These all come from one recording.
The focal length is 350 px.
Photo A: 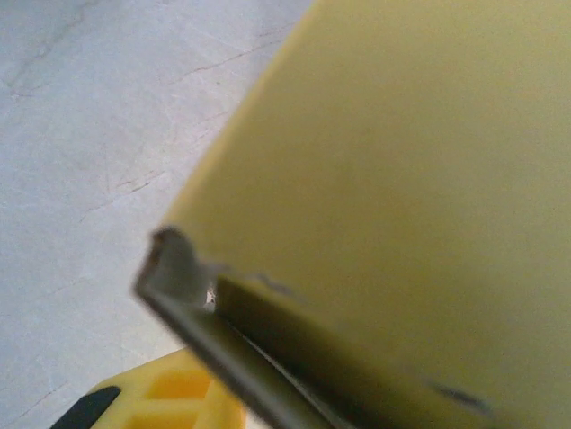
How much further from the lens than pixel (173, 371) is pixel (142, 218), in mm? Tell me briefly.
Pixel (142, 218) sits 78 millimetres further back.
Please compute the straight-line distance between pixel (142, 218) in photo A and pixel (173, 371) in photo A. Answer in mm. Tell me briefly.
Around 92 millimetres, point to point.
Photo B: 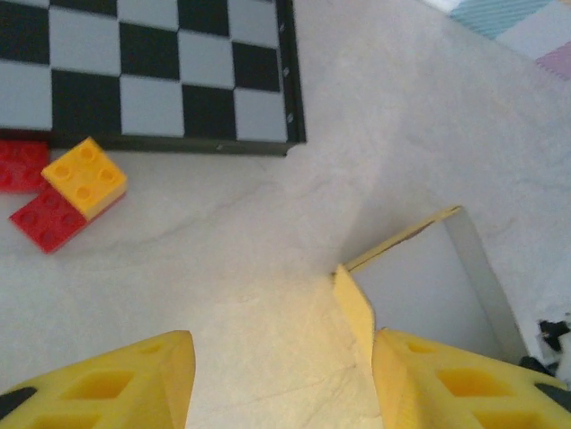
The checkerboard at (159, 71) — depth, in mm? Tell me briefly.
It's 245 millimetres away.
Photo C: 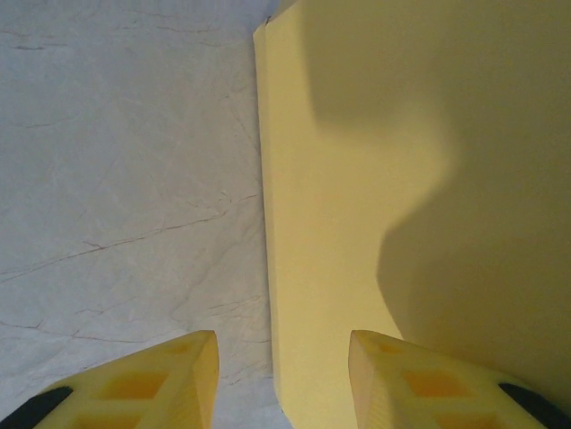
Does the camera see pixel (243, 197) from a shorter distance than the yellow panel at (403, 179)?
nope
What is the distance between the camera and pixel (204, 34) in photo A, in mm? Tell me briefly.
It's 180 millimetres away.
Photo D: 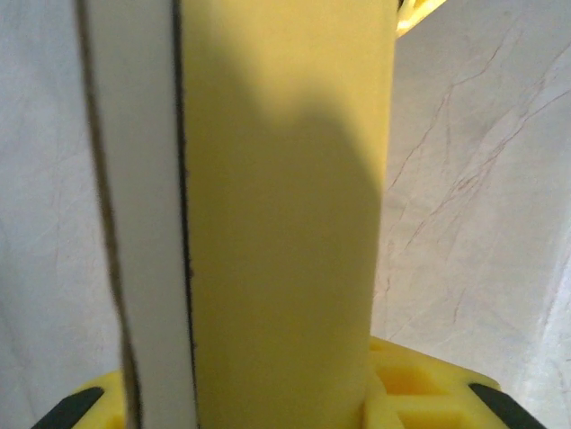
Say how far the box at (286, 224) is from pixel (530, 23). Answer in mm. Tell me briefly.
About 181 millimetres, straight-line.
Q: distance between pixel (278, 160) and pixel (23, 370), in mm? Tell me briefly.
It comes to 296 millimetres.
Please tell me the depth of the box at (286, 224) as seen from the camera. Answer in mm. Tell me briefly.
57 millimetres from the camera.
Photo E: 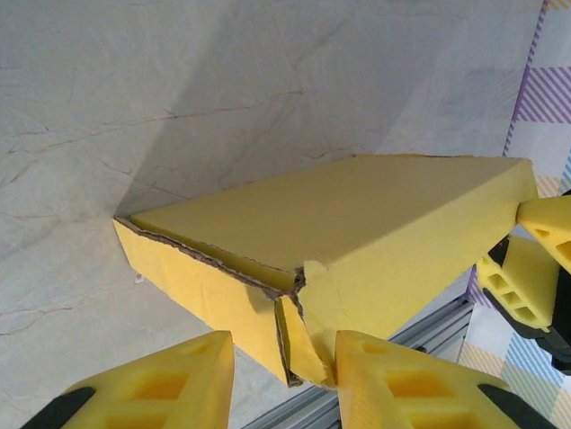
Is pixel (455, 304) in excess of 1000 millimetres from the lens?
nope
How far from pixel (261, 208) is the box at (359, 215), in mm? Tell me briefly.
Estimated: 49 millimetres.
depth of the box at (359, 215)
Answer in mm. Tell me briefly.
The box at (359, 215) sits about 135 millimetres away.
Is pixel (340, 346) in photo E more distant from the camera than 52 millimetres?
yep
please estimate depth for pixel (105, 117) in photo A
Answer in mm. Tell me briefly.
I'd estimate 158 millimetres.
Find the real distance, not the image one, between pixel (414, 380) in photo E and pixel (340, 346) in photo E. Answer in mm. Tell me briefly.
It's about 18 millimetres.
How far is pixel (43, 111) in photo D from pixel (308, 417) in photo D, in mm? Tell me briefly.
Roughly 272 millimetres in a straight line.
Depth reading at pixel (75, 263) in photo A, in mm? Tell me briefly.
That's 138 millimetres.
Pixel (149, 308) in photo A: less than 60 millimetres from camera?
nope
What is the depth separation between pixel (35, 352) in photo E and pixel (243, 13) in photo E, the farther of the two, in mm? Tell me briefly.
by 29 millimetres
